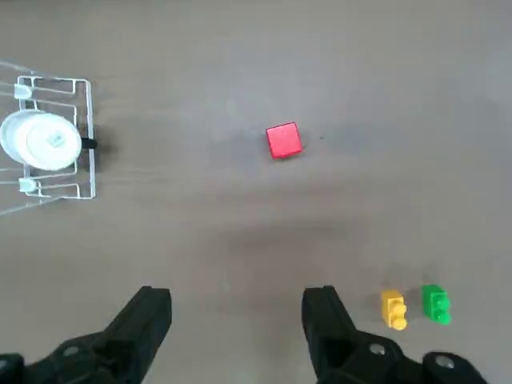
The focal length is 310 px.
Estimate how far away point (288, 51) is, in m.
0.57
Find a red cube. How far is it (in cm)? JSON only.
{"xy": [283, 138], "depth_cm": 49.3}
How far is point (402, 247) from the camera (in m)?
0.63
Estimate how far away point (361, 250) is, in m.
0.63
